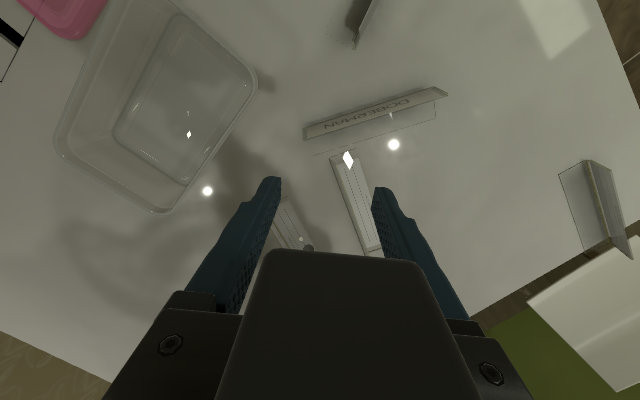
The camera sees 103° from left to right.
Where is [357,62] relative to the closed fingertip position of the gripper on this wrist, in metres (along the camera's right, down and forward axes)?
(0.049, -0.192, 0.198)

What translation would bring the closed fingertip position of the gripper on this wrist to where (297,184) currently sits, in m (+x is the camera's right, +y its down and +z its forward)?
(-0.043, -0.022, 0.272)

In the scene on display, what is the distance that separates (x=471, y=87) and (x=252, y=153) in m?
0.350

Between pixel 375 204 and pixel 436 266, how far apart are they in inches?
2.44

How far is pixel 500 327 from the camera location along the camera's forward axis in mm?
1546

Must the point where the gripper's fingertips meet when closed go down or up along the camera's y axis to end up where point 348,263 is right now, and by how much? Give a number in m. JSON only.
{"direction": "down", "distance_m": 0.016}

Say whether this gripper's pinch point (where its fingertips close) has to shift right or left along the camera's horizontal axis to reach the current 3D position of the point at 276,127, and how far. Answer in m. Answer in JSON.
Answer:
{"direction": "left", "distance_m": 0.073}

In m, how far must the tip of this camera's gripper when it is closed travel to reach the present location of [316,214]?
0.298

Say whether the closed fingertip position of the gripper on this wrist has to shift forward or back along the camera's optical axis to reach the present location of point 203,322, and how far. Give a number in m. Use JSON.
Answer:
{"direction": "back", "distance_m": 0.110}

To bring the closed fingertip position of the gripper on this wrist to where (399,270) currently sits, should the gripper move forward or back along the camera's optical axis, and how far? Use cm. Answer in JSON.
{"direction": "back", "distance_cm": 12.1}

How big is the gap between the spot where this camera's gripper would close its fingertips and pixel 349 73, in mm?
274

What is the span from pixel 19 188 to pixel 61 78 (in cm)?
21.9

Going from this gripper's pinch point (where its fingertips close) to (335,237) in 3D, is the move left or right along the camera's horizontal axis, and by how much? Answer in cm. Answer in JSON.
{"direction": "right", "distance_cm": 2.5}

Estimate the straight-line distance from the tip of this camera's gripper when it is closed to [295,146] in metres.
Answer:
0.263

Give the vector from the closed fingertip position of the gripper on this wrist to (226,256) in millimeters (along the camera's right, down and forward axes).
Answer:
(-38, 25, -76)

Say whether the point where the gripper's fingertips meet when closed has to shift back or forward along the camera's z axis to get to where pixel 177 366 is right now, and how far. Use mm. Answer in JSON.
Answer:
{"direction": "back", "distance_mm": 119}

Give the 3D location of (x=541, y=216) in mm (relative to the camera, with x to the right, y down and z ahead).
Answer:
(409, 31, 474)

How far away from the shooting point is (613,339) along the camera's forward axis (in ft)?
3.248

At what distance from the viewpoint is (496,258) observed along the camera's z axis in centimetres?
51.2

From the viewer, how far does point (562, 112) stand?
15.71 inches
